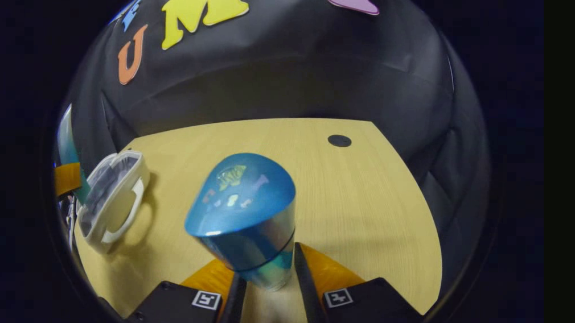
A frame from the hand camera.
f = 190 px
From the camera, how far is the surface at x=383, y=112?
About 548 mm
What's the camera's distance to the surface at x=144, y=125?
About 592 mm
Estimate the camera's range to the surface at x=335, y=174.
About 313 mm
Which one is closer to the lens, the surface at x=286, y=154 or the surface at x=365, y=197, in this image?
The surface at x=365, y=197
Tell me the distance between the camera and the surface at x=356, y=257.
About 179 mm
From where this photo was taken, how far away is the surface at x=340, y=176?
About 306 mm
